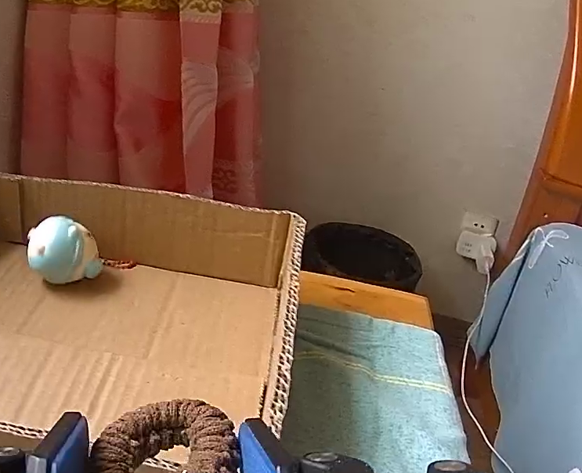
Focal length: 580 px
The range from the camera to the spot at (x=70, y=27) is 76.0 cm.
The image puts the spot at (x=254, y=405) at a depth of 31.4 cm.
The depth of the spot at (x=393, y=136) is 122.3 cm.
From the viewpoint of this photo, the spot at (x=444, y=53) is 114.0 cm away.
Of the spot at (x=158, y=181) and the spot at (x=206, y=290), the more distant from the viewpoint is the spot at (x=158, y=181).
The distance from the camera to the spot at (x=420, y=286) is 136.4 cm.
